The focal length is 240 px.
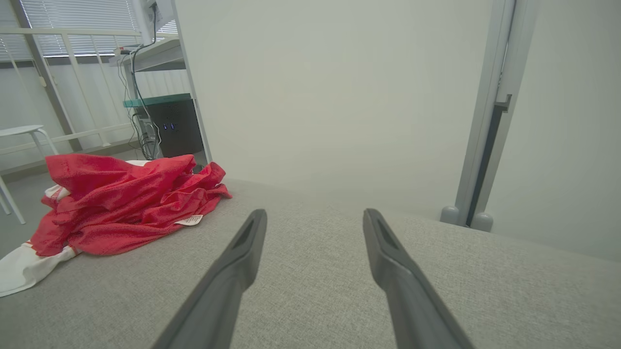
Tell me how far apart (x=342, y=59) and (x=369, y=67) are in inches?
2.93

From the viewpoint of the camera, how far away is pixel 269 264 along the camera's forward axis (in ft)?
0.800

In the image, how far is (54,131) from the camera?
6.152 ft

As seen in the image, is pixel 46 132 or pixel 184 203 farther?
pixel 46 132

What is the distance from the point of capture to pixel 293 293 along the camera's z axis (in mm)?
208

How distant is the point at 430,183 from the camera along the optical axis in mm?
593

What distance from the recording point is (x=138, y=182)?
289 mm

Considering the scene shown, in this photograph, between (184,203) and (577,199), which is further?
(577,199)

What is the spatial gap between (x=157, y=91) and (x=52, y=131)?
3.016ft

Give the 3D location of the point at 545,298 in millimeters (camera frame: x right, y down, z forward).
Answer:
(194, 87, 190)

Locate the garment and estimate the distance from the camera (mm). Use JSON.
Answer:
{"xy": [126, 203], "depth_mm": 292}

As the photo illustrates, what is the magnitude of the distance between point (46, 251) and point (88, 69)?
256.8 centimetres

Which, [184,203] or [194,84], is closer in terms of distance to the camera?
[184,203]

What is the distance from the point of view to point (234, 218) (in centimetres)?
33.9

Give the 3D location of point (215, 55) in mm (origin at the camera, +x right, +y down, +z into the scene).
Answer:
(-327, -476, 812)

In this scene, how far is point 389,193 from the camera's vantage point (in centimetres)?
66.4

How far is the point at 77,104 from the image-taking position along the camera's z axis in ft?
6.431

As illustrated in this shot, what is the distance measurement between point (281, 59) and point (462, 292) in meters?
0.707
